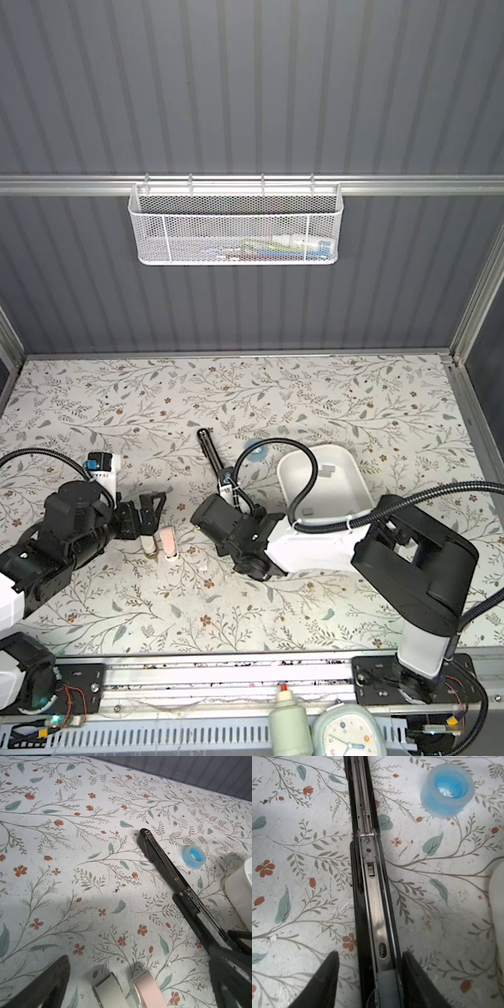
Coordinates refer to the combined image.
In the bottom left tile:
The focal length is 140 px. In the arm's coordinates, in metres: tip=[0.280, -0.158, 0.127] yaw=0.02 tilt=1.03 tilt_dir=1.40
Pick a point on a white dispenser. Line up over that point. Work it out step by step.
White dispenser: at (109, 989)
Spot straight below the gripper: (111, 968)
Offset right in the image ≈ -0.004 m
Offset up in the image ≈ -0.020 m
Image right, in the arm's axes = (cos(yaw), sin(yaw)) = (cos(0.02), sin(0.02)) = (1.000, 0.020)
Image up, in the arm's axes = (-sin(yaw), cos(yaw)) = (-0.020, 1.000)
Move = offset right * image right + offset up * image up = -0.004 * (1.000, 0.020) + (-0.020) * (-0.020, 1.000) = (-0.004, -0.020) m
New position = tip + move = (0.280, -0.158) + (-0.004, -0.020) = (0.276, -0.178) m
Distance to move = sqrt((-0.004)^2 + (-0.020)^2) = 0.02040 m
Already lined up (within 0.02 m)? 0.02040 >= 0.02, so no
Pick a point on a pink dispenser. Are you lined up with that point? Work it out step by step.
Pink dispenser: at (148, 987)
Spot straight below the gripper: (111, 968)
Offset right in the image ≈ 0.041 m
Offset up in the image ≈ -0.020 m
Image right, in the arm's axes = (cos(yaw), sin(yaw)) = (cos(0.02), sin(0.02)) = (1.000, 0.020)
Image up, in the arm's axes = (-sin(yaw), cos(yaw)) = (-0.020, 1.000)
Move = offset right * image right + offset up * image up = 0.041 * (1.000, 0.020) + (-0.020) * (-0.020, 1.000) = (0.041, -0.019) m
New position = tip + move = (0.280, -0.158) + (0.041, -0.019) = (0.321, -0.177) m
Distance to move = sqrt(0.041^2 + (-0.019)^2) = 0.045 m
Lined up (within 0.02 m)? 0.045 >= 0.02, so no
